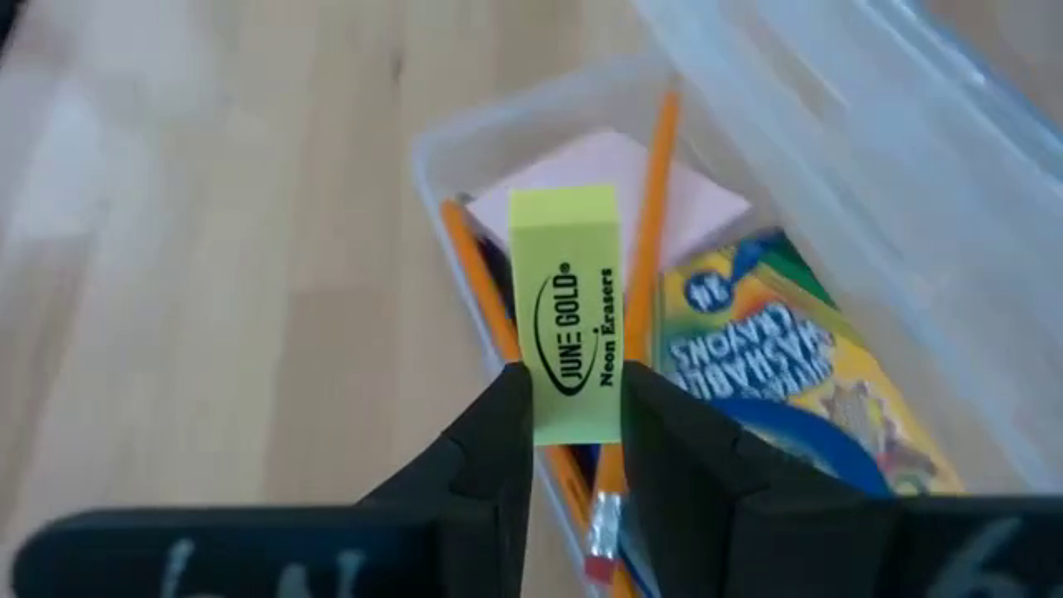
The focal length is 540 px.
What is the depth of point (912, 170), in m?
0.227
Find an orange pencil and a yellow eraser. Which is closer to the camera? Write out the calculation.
Orange pencil: at (648, 263), depth ≈ 18.2 cm
Yellow eraser: at (562, 218), depth ≈ 9.7 cm
Comparison: 9.7 < 18.2
Answer: yellow eraser
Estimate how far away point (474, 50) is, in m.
0.275
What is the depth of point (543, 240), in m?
0.098
